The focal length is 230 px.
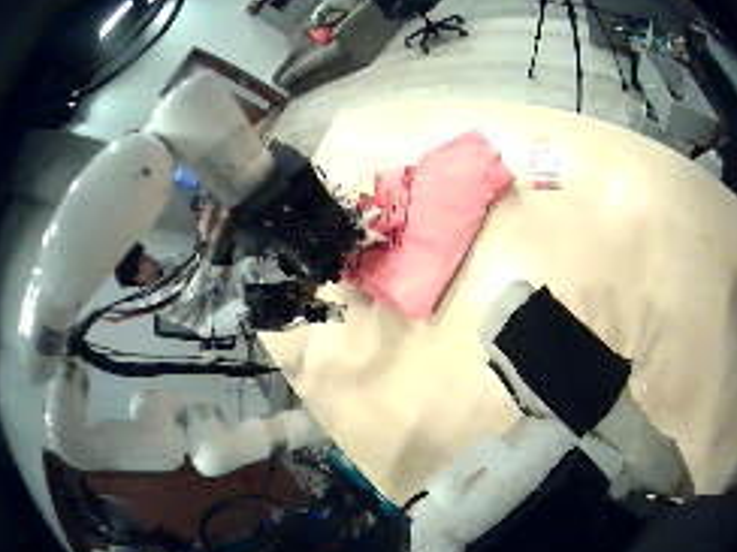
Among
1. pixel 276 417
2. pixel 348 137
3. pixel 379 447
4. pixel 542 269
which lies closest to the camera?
pixel 542 269

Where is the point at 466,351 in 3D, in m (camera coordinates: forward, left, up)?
(0.293, -0.138, -0.107)

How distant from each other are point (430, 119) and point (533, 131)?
21.6 cm

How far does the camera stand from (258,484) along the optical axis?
93.5 centimetres

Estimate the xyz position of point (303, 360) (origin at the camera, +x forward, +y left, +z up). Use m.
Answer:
(0.525, 0.162, -0.202)

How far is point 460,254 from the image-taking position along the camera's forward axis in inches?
12.14

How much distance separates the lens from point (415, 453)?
303 mm

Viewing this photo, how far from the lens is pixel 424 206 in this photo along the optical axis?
362 mm

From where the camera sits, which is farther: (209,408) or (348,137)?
(348,137)

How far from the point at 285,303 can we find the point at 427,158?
0.336 m

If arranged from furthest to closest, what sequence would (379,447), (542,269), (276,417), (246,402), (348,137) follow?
1. (246,402)
2. (348,137)
3. (276,417)
4. (379,447)
5. (542,269)

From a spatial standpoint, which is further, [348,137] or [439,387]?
[348,137]

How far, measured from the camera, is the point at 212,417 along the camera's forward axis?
0.351 m

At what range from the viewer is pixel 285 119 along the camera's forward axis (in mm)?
3394

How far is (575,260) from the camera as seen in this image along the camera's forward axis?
21.8cm

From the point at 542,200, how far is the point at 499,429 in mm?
329

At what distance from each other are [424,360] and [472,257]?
17.4 centimetres

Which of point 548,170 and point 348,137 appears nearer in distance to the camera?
point 548,170

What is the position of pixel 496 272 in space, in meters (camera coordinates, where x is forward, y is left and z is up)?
(0.282, -0.175, 0.007)

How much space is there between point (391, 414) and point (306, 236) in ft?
1.039

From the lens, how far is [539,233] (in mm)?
255

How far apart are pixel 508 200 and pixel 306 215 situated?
0.909ft

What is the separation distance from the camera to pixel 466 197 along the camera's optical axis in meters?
0.317
